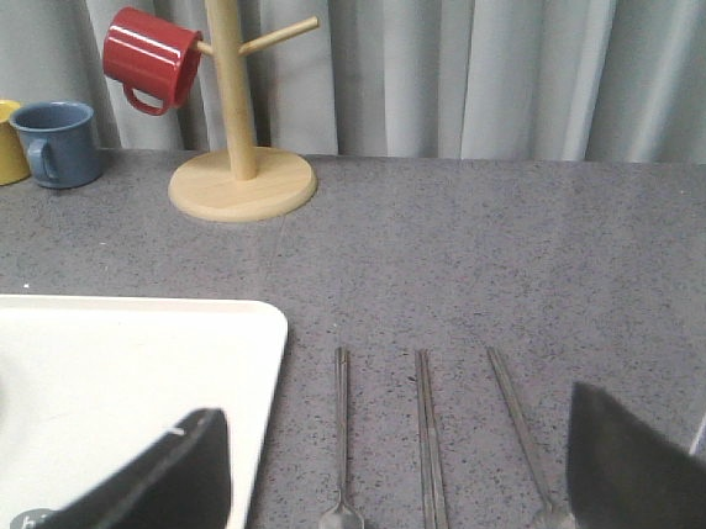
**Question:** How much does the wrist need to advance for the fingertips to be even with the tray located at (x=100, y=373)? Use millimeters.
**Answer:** 274 mm

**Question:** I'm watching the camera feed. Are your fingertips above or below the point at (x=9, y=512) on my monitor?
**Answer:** Above

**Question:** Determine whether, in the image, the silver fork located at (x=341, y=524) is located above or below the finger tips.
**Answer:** Below

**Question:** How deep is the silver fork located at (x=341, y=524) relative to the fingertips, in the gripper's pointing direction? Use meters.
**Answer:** 0.172 m

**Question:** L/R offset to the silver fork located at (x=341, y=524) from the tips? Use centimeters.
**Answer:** 3.2 cm left

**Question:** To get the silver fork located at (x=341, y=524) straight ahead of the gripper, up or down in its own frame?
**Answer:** Down

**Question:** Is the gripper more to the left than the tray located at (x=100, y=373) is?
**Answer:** No

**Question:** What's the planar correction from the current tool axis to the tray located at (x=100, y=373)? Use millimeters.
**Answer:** 205 mm left and 136 mm down

